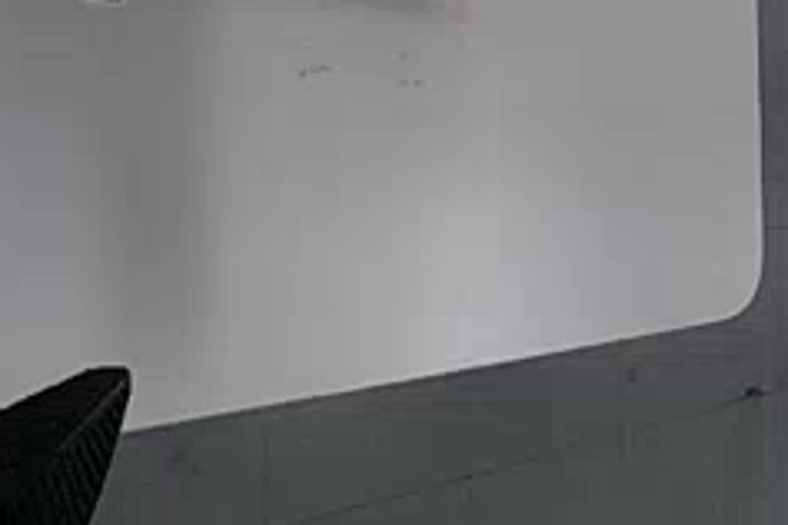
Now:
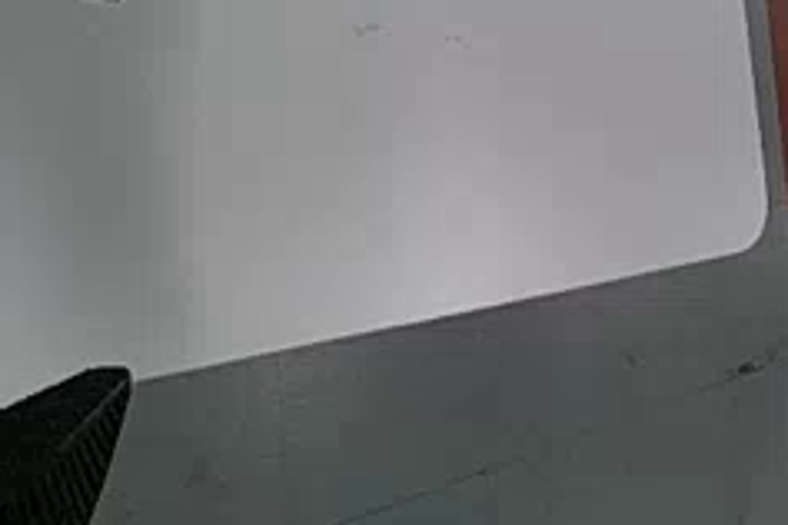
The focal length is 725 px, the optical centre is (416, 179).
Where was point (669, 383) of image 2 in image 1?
[671, 401]
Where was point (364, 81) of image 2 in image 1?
[308, 131]
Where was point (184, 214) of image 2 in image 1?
[87, 274]
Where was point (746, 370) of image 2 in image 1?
[752, 393]
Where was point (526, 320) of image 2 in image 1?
hidden
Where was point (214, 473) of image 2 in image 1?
[196, 457]
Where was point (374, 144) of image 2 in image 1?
[314, 200]
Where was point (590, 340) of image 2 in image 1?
[592, 352]
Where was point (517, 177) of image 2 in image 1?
[477, 237]
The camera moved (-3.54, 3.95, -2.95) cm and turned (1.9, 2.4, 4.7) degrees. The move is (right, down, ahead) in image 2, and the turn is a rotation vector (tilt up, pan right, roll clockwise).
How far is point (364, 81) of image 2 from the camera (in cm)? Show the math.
Same point in image 1: (308, 131)
Lens distortion: small
Corrected for the turn = (308, 131) rotated by (-1.9, -2.4, -4.7) degrees = (274, 165)
Shift in x = 274 - 364 = -90 px
Pixels from centre = 274 - 416 = -142 px
Depth = (focal length · move right - pixels from centre · move ahead) / shift = (725 · (-3.54) - (-142) · (-2.95)) / (-90) = (-2566.5 - 418.9) / (-90) = -2985.4 / (-90) = 33.2 cm
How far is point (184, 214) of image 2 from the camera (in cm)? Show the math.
Same point in image 1: (87, 274)
Lens distortion: small
Corrected for the turn = (87, 274) rotated by (-1.9, -2.4, -4.7) degrees = (58, 329)
Shift in x = 58 - 184 = -126 px
Pixels from centre = 58 - 416 = -358 px
Depth = (focal length · move right - pixels from centre · move ahead) / shift = (725 · (-3.54) - (-358) · (-2.95)) / (-126) = (-2566.5 - 1056.1) / (-126) = -3622.6 / (-126) = 28.8 cm
